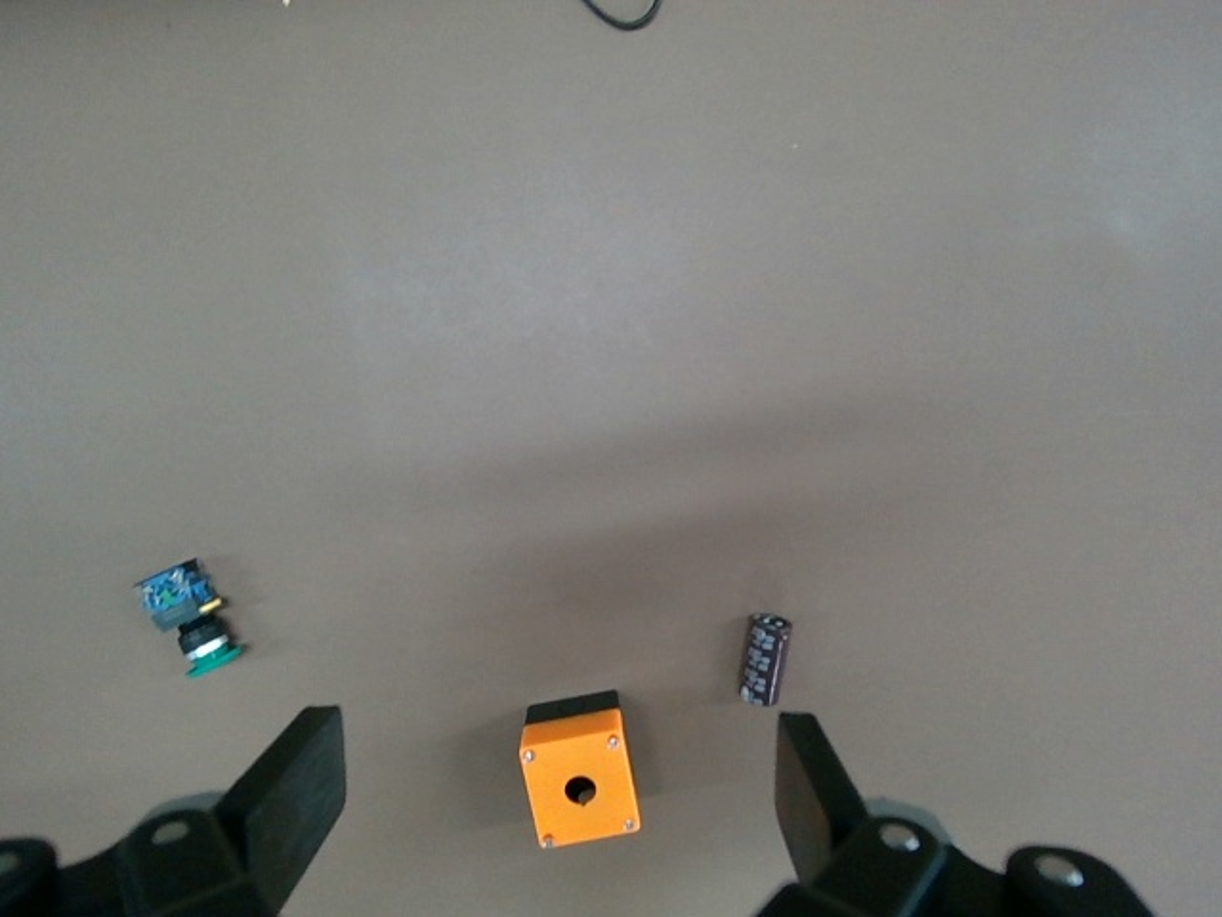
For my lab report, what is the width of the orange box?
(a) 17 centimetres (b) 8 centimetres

(b)

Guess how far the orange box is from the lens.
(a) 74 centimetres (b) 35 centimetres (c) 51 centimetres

(c)

